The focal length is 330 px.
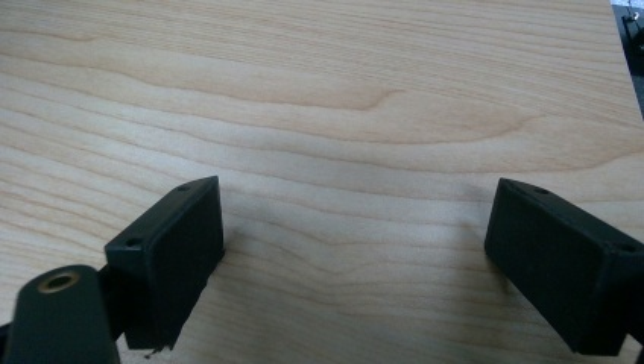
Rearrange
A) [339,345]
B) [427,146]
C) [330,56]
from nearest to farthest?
[339,345] < [427,146] < [330,56]

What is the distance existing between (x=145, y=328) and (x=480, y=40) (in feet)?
0.523

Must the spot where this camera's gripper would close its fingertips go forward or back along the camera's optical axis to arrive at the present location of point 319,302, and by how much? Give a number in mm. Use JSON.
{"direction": "back", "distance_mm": 17}

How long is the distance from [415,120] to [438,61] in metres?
0.034

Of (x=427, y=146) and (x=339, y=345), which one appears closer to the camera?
(x=339, y=345)

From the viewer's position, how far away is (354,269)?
99 mm

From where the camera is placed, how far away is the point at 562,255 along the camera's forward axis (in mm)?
66

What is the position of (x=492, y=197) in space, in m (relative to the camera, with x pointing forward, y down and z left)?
(0.109, 0.005, -0.057)

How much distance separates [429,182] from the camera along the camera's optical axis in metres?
0.112

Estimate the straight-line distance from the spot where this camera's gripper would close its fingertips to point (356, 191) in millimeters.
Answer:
4

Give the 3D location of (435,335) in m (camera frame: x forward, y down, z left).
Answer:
(0.090, 0.043, -0.031)

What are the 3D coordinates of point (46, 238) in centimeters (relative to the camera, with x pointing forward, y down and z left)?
(10.4, 1.8, 8.8)

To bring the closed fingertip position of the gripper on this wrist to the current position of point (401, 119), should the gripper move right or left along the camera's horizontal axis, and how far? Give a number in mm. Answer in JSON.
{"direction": "right", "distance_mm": 21}

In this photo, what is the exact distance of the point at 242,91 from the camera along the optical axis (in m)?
0.131

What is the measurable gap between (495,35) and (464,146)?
6.4 cm

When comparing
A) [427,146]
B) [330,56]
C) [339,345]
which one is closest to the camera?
[339,345]

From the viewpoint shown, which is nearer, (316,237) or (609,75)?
(316,237)

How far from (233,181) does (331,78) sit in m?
0.058

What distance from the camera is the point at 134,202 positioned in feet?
0.360

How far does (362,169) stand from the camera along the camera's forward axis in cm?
11.5

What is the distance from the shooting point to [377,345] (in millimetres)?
90

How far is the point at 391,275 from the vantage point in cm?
9.8

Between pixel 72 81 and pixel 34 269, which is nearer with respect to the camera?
pixel 34 269

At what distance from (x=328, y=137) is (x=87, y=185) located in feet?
0.281

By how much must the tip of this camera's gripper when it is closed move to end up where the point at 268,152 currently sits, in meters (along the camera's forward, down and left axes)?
(0.006, -0.017, 0.028)

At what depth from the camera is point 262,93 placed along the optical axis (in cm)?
13.1

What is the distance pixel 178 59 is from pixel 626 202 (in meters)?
0.175
